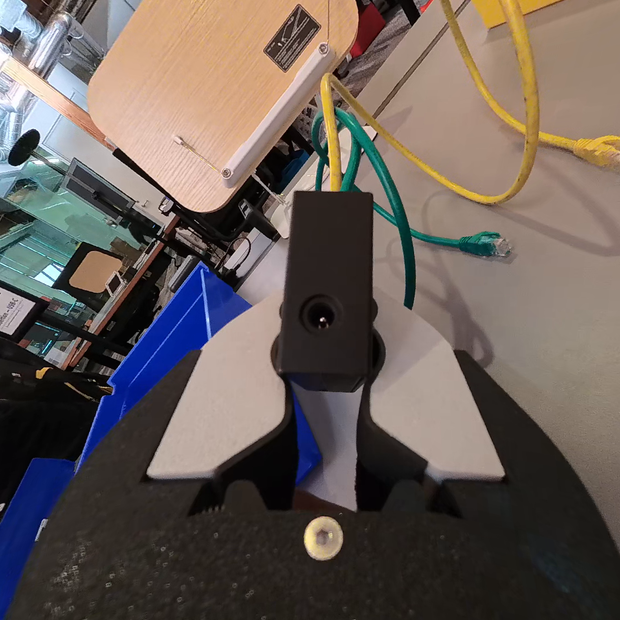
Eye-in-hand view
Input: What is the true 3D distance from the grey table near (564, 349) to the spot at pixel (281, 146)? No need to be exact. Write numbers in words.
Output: two thousand six hundred forty-eight millimetres
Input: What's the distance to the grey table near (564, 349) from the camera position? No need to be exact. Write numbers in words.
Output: one hundred fifty-six millimetres
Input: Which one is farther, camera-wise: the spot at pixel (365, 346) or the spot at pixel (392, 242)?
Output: the spot at pixel (392, 242)
